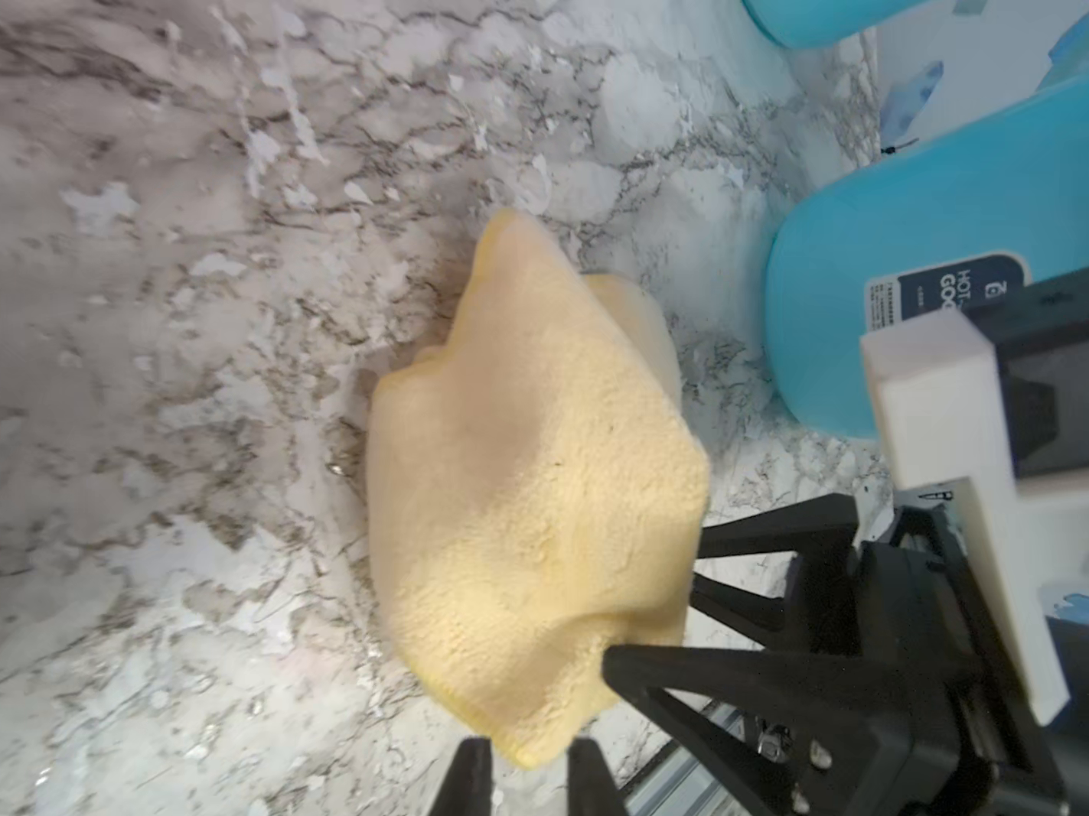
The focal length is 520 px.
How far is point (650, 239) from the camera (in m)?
0.279
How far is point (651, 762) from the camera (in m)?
0.294
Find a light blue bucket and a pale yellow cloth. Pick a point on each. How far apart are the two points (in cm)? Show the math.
Light blue bucket: at (1053, 189), depth: about 23.2 cm
Pale yellow cloth: at (538, 466), depth: about 14.5 cm
Offset across the image: about 26.3 cm
Depth offset = 23.2 - 14.5 = 8.7 cm
Total distance = sqrt(offset across the image^2 + depth offset^2) = sqrt(26.3^2 + 8.7^2) = 27.7 cm
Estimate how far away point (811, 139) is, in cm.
40.2
